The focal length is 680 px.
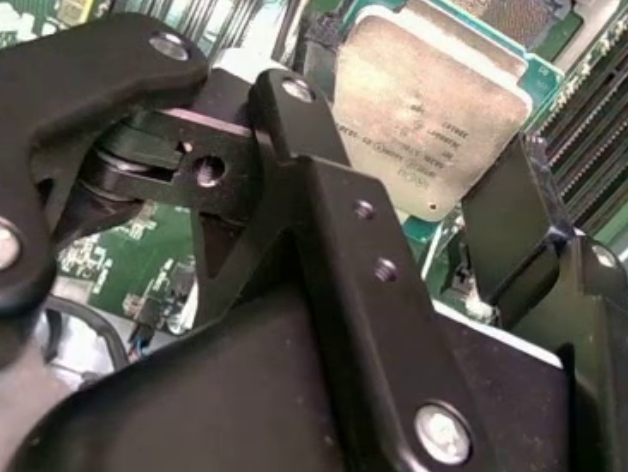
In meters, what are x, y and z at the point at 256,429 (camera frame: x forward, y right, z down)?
(0.065, -0.005, 0.018)

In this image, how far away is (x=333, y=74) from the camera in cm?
13.3

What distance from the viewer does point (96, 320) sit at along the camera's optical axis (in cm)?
24.0

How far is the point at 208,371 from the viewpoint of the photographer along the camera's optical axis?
0.068 m

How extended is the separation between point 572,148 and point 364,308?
0.488ft

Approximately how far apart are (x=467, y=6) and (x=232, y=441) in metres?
0.143

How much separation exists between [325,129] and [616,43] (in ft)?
0.373

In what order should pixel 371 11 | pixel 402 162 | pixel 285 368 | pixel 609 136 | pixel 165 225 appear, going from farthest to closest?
pixel 165 225
pixel 609 136
pixel 402 162
pixel 371 11
pixel 285 368

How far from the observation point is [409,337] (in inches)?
2.93

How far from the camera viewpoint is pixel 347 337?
0.237 ft

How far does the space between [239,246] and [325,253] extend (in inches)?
1.16

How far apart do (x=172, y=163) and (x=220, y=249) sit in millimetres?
16

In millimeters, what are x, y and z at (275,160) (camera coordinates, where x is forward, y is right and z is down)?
(102, -6, -11)

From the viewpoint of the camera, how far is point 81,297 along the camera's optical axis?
0.252 m

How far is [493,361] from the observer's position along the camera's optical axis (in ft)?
0.291

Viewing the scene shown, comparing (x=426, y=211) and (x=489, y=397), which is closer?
(x=489, y=397)

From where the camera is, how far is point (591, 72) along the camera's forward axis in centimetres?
18.6

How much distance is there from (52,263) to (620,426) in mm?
66

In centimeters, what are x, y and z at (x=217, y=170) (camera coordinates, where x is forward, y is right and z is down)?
(11.5, -1.6, -1.1)

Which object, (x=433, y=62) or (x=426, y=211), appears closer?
(x=433, y=62)

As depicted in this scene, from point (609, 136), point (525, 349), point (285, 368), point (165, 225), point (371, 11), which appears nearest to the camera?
point (285, 368)

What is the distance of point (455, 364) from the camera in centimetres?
7.5

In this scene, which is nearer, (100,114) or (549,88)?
(100,114)
